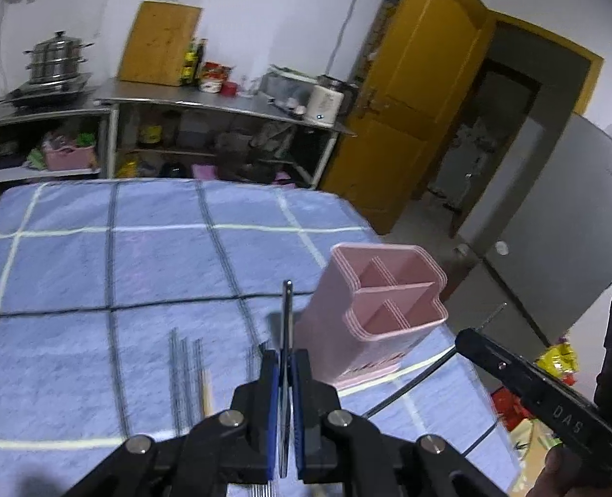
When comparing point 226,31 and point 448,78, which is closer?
point 226,31

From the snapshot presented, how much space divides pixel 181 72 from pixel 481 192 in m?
2.864

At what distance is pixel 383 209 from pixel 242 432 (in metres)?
2.150

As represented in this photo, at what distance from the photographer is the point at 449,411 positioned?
0.349m

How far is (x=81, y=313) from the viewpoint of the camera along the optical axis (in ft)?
0.869

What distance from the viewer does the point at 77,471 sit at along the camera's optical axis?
0.145 meters

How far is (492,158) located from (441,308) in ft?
13.452

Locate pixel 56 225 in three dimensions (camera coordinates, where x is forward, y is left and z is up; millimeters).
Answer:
(340, 374, 47)

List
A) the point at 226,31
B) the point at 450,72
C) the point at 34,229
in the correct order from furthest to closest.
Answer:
the point at 450,72 > the point at 226,31 > the point at 34,229

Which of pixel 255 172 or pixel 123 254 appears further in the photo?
pixel 255 172

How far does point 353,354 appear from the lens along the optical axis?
0.276 m

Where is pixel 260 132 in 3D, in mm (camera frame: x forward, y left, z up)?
(1543, 238, 636)

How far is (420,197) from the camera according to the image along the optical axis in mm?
3418

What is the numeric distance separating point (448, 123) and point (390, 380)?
197.7 cm

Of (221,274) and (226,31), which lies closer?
(221,274)

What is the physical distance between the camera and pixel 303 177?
1654mm

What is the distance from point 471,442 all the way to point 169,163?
168.8 centimetres

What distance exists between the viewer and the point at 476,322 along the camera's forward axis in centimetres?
111.4

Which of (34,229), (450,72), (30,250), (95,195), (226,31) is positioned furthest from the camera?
(450,72)

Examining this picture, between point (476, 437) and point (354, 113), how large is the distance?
4.905 feet

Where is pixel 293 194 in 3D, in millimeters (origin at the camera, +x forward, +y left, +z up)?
(653, 26, 119)

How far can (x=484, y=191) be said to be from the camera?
2.689m

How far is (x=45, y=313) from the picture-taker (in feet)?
0.790
